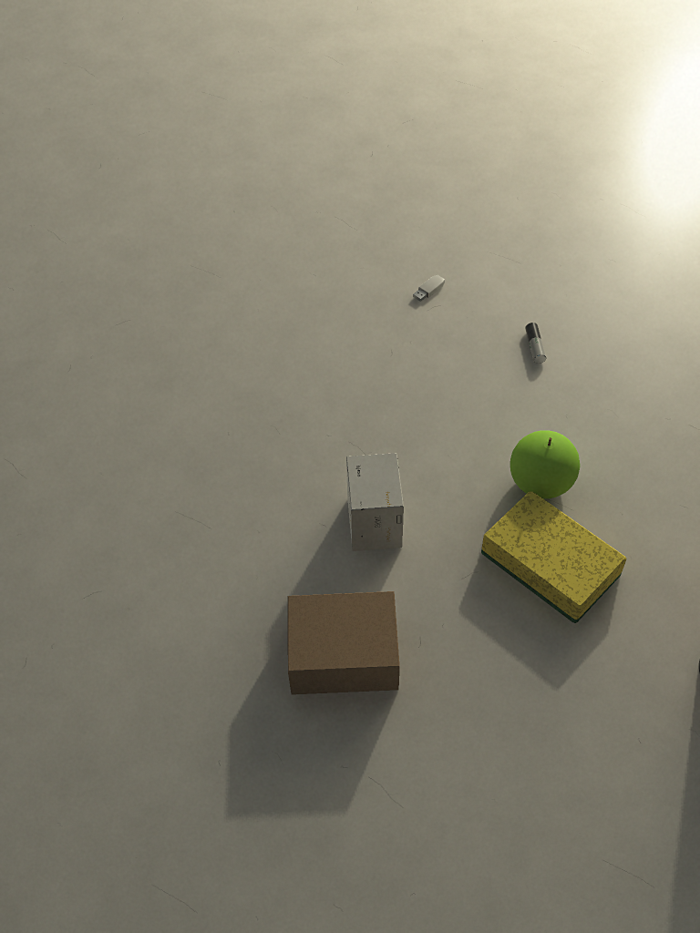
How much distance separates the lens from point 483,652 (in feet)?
3.10

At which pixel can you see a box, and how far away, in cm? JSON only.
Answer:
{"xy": [343, 642], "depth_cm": 90.0}

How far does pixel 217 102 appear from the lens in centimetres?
145.7

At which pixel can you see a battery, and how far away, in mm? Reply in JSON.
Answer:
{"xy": [535, 343], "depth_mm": 1153}

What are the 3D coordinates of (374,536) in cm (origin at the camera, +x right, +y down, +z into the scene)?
(2.3, 6.6, 99.2)

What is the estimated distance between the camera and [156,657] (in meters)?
0.95

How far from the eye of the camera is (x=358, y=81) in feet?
4.86

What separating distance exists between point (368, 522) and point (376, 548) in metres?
0.05

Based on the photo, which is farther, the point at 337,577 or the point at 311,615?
the point at 337,577

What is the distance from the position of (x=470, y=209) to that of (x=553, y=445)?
0.43 meters

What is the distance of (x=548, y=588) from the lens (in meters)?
0.95

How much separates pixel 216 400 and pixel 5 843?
49.0 cm

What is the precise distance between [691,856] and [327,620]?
35.1 centimetres

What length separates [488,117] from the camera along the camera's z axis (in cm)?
142.5

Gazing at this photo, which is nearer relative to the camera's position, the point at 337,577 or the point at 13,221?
the point at 337,577

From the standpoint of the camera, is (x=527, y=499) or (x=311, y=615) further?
(x=527, y=499)

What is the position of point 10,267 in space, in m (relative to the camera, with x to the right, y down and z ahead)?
(-0.411, -0.241, 1.262)

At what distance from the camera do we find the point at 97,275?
1250 mm

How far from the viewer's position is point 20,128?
1.43m
